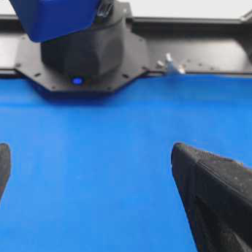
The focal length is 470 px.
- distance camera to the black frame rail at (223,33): 82.6 cm
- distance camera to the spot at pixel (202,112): 65.2 cm
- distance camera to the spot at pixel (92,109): 64.0 cm
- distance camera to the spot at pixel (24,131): 59.7 cm
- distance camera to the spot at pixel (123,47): 68.6 cm
